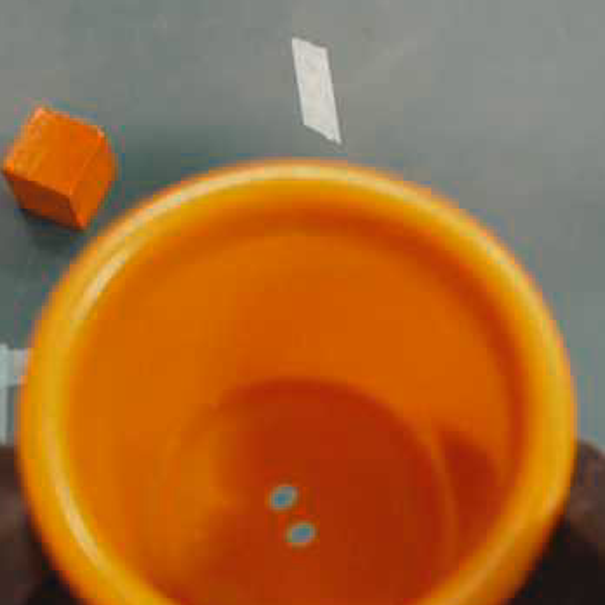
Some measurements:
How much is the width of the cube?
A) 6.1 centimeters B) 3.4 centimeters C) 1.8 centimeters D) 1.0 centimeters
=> B
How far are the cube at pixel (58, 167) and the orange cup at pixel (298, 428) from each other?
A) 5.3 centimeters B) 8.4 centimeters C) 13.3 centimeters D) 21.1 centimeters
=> D
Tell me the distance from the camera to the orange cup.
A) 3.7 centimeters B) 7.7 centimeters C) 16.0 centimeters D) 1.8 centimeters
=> C
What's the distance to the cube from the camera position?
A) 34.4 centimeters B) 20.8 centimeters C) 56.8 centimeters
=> A
